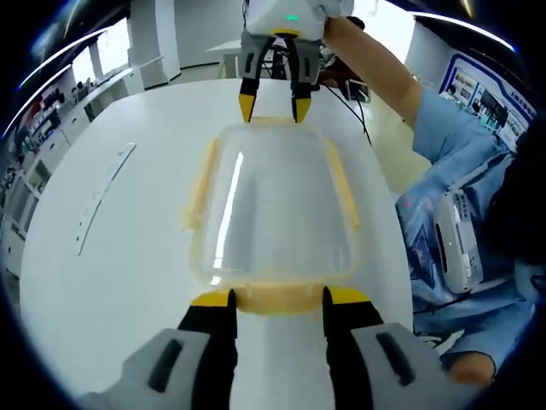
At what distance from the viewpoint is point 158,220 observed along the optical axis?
228 millimetres

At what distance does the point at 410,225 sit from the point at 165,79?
4438 millimetres

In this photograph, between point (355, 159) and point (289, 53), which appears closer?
point (289, 53)

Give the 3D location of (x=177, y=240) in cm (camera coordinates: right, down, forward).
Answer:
(-13.5, 5.0, 21.5)

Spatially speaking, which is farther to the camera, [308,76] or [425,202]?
[425,202]

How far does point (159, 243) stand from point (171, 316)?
0.102m

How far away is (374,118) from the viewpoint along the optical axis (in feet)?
6.679

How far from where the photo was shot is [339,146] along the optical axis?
1.139 ft

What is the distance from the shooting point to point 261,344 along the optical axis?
0.154 metres

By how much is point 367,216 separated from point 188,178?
0.296 m

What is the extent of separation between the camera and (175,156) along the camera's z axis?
30.6cm

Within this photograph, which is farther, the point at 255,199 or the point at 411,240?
the point at 411,240

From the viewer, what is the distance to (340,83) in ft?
4.186

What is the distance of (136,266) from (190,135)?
0.288 m

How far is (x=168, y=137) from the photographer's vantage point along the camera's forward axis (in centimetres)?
34.5

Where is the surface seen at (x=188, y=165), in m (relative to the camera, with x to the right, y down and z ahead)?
(-0.161, -0.070, 0.293)

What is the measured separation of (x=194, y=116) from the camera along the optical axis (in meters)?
0.396

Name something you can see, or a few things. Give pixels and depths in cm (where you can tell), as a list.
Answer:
- white table [111, 282]
- yellow end latch [275, 299]: 10.4 cm
- clear storage box [275, 205]
